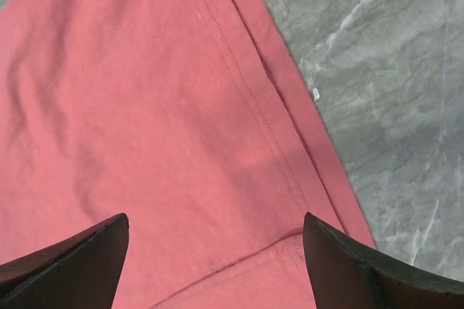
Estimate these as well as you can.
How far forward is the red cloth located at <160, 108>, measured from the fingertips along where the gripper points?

10.2 centimeters

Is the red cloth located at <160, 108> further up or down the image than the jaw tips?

up

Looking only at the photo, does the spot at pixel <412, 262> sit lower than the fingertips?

yes

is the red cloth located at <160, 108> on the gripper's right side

no

